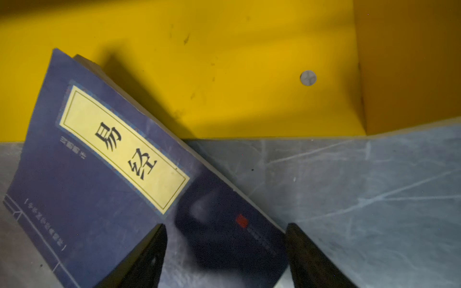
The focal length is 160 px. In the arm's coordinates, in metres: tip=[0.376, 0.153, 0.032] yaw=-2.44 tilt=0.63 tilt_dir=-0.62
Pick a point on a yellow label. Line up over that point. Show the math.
Yellow label: at (88, 120)
Going straight down, the gripper lands at: (224, 229)
Offset right in the picture ~ -0.089 m
Offset up in the picture ~ 0.065 m
Picture right, in the arm's axes = (cos(yaw), sin(yaw)) = (cos(-2.44), sin(-2.44)) = (-0.764, -0.645)
Picture up, in the arm's axes = (-sin(yaw), cos(yaw)) = (0.645, -0.764)
Move = offset right * picture right + offset up * picture up = -0.089 * (-0.764, -0.645) + 0.065 * (0.645, -0.764) = (0.110, 0.008) m
Target = tip + move = (0.376, 0.153) + (0.110, 0.008) = (0.486, 0.161) m
Distance to move = sqrt(0.110**2 + 0.008**2) = 0.110 m
Lined up before the move (within 0.02 m)? 0.110 >= 0.02, so no
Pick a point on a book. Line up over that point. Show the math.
Book: at (109, 177)
Going straight down, the gripper lands at: (224, 229)
Offset right in the picture ~ -0.078 m
Offset up in the picture ~ 0.029 m
Picture right, in the arm's axes = (cos(yaw), sin(yaw)) = (cos(-2.44), sin(-2.44)) = (-0.764, -0.645)
Picture up, in the arm's axes = (-sin(yaw), cos(yaw)) = (0.645, -0.764)
Move = offset right * picture right + offset up * picture up = -0.078 * (-0.764, -0.645) + 0.029 * (0.645, -0.764) = (0.078, 0.028) m
Target = tip + move = (0.376, 0.153) + (0.078, 0.028) = (0.454, 0.181) m
Distance to move = sqrt(0.078**2 + 0.028**2) = 0.083 m
Lined up before the move (within 0.02 m)? 0.083 >= 0.02, so no
